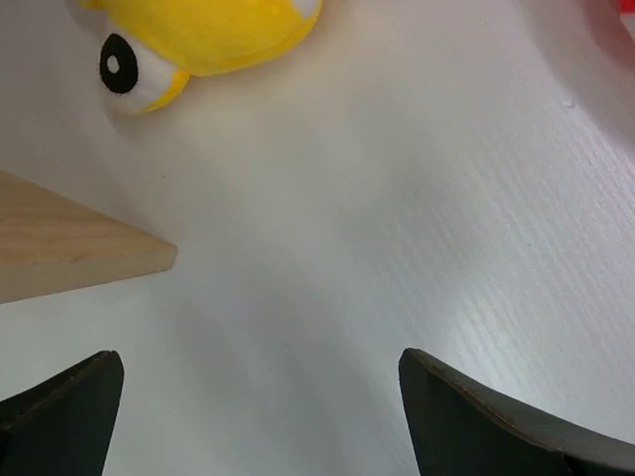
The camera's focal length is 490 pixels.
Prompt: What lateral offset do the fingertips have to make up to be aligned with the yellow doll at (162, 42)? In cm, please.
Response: left 3.9 cm

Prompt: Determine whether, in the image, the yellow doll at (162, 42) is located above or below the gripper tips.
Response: above

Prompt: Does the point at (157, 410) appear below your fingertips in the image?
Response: yes

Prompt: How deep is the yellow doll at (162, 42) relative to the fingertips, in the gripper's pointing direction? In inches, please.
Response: 4.7 in

